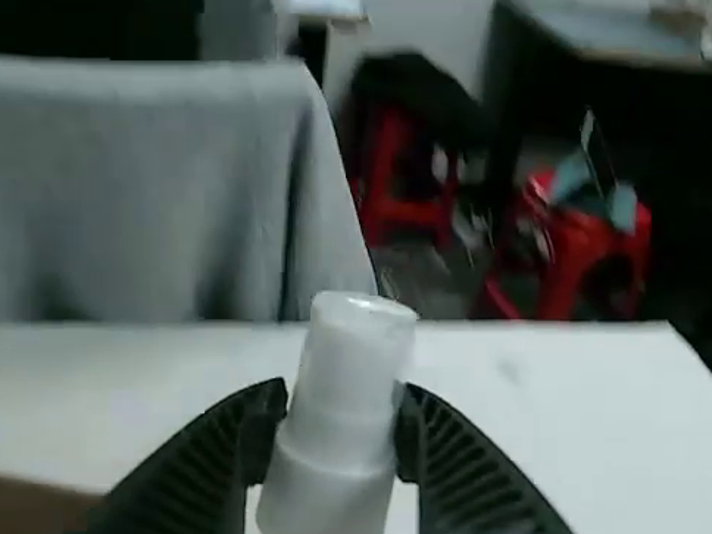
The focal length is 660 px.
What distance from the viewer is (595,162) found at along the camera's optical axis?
4.514ft

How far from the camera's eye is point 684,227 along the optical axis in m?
1.39

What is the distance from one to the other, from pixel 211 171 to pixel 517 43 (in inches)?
59.16

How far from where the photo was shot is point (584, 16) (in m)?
1.68

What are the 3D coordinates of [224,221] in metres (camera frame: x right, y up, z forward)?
(-0.096, 0.033, 0.486)

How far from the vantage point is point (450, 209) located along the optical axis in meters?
1.90

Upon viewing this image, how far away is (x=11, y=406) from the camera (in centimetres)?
43.5

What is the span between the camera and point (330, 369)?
0.409ft

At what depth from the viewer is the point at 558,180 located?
1421 mm

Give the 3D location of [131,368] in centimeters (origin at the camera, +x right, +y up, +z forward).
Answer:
(-16.2, -7.4, 47.9)

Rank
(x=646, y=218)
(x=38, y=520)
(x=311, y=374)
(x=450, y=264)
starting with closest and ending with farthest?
(x=311, y=374), (x=38, y=520), (x=646, y=218), (x=450, y=264)

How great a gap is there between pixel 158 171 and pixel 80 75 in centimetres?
7.3

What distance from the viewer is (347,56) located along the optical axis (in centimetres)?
183.5

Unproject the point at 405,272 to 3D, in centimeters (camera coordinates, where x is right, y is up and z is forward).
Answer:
(13.6, -1.6, 182.2)

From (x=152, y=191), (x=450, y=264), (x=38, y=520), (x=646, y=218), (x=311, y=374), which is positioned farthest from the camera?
(x=450, y=264)

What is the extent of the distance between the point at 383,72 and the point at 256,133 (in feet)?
4.51

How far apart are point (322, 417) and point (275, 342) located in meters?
0.40

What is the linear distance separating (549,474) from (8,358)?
388 mm

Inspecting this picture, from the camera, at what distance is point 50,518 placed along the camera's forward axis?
0.34 metres

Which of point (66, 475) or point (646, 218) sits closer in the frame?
point (66, 475)

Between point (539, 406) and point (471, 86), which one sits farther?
point (471, 86)

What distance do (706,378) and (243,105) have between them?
0.45m
